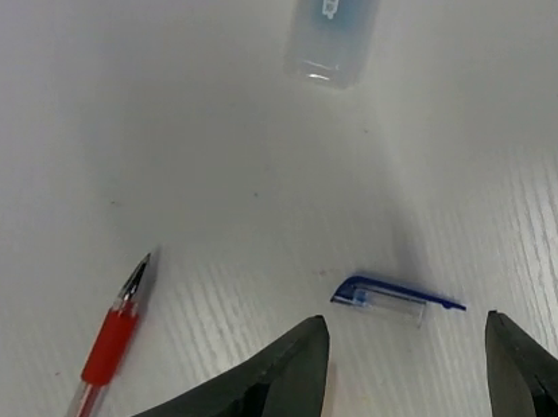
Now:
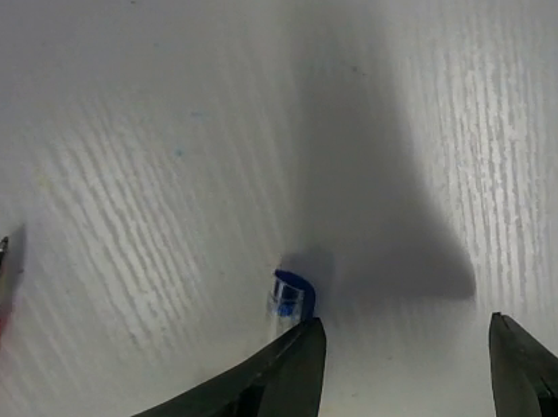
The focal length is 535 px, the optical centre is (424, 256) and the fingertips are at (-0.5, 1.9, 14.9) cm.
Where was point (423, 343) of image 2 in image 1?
[436, 338]
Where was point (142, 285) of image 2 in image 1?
[229, 291]
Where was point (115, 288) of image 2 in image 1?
[211, 293]
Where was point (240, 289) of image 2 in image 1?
[295, 293]
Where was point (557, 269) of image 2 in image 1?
[534, 271]
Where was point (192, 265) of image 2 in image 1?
[262, 275]
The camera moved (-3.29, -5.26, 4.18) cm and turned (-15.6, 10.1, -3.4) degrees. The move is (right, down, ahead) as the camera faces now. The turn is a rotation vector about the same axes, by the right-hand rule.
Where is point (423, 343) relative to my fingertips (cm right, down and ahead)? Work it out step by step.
In image 1: (436, 338)
Lens distortion: small
With the camera's turn undone = (436, 338) rotated by (15.6, -10.1, 3.4) degrees = (340, 189)
Parallax in y = 189 − 343 = -154 px
Pixels from centre = 189 − 256 = -67 px
Depth = (focal length × move down − pixels from centre × move ahead) / parallax = (535 × (-5.26) − (-67) × 4.18) / (-154) = (-2814.1 − (-280.06)) / (-154) = -2534.04 / (-154) = 16.5 cm
Right of the camera = (x − centre x) × depth / focal length = (423 − 424) × 16.5 / 535 = 0.0 cm
Down from the camera = (y − centre y) × depth / focal length = (343 − 256) × 16.5 / 535 = 2.7 cm
Offset = (right, down, depth) − fingertips = (0.0, 2.7, 16.5) − (-0.5, 1.9, 14.9) = (0.5, 0.8, 1.6) cm
Between the fingers? maybe
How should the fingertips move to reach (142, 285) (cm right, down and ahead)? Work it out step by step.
In image 1: (229, 291)
Lens distortion: small
With the camera's turn undone = (229, 291) rotated by (15.6, -10.1, 3.4) degrees = (109, 124)
Parallax in y = 124 − 285 = -161 px
Pixels from centre = 124 − 256 = -132 px
Depth = (focal length × move down − pixels from centre × move ahead) / parallax = (535 × (-5.26) − (-132) × 4.18) / (-161) = (-2814.1 − (-551.76)) / (-161) = -2262.34 / (-161) = 14.1 cm
Right of the camera = (x − centre x) × depth / focal length = (142 − 424) × 14.1 / 535 = -7.4 cm
Down from the camera = (y − centre y) × depth / focal length = (285 − 256) × 14.1 / 535 = 0.8 cm
Offset = (right, down, depth) − fingertips = (-7.4, 0.8, 14.1) − (-0.5, 1.9, 14.9) = (-6.9, -1.1, -0.8) cm
Between the fingers? no
